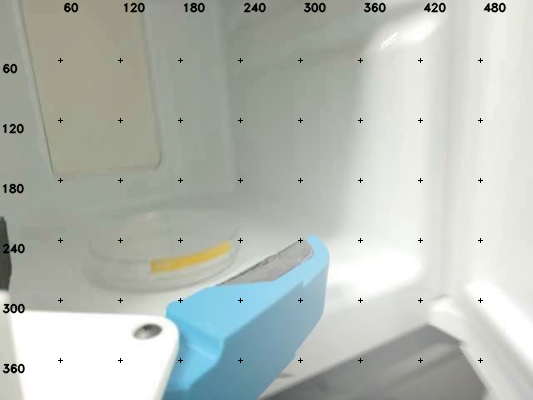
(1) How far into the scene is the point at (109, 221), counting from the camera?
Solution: The depth at the point at (109, 221) is 34.9 cm.
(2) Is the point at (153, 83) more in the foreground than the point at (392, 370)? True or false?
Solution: false
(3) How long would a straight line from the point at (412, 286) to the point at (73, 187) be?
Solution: Measured point to point, the point at (412, 286) and the point at (73, 187) are 30.2 cm apart.
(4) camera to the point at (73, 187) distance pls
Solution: The point at (73, 187) sits 35.0 cm from the camera.
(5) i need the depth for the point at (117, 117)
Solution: Along the camera's viewing axis, the point at (117, 117) is 34.7 cm out.
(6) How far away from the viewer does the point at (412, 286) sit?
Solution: The camera is separated from the point at (412, 286) by 20.4 cm.
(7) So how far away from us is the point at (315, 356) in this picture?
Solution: The point at (315, 356) is at a depth of 18.3 cm.
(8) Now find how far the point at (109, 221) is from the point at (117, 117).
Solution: The segment joining the point at (117, 117) and the point at (109, 221) has a length of 9.6 cm.
